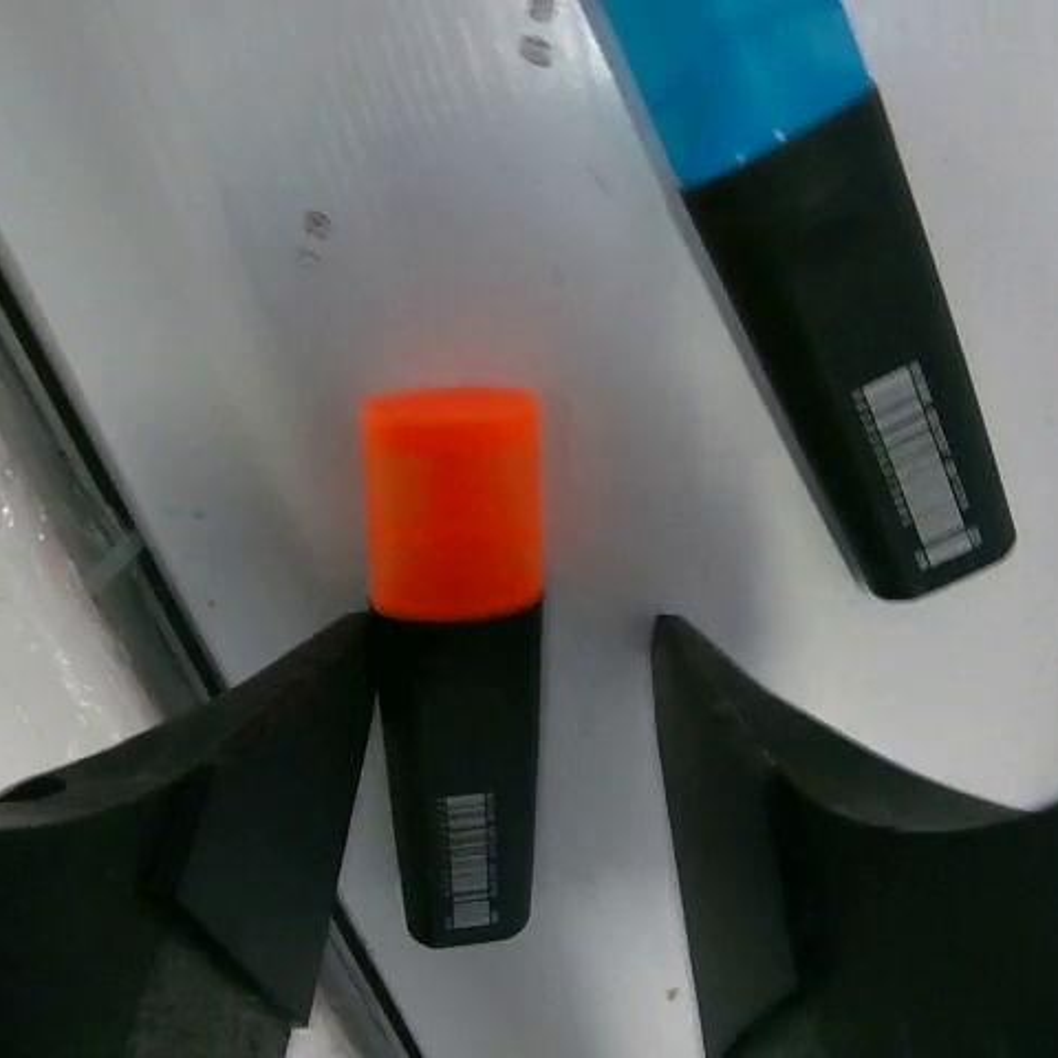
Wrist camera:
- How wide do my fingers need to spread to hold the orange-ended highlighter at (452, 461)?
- Around 2.6 centimetres across.
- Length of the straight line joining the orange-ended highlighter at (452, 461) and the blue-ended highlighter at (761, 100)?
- I get 6.2 centimetres.
